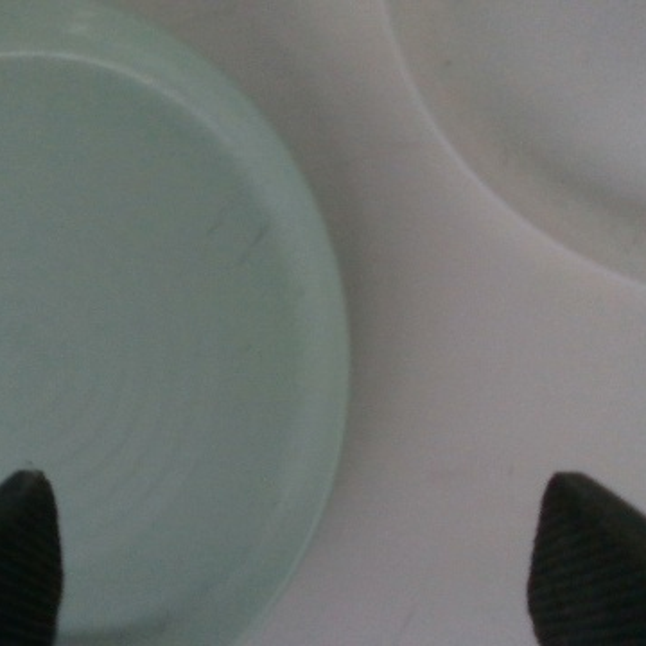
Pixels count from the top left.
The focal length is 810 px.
The white bowl @ column 643, row 126 doesn't move. Which way, right or left, does the green bowl @ column 15, row 323 need to travel in the image to reach it?
Options: left | right

right

Down or up in the picture: which way must the green bowl @ column 15, row 323 go to end up at the white bowl @ column 643, row 126?
Options: down | up

up

Does moving the gripper forward 60 millimetres result in the fingertips passing the green bowl @ column 15, row 323?
Options: Yes | No

No

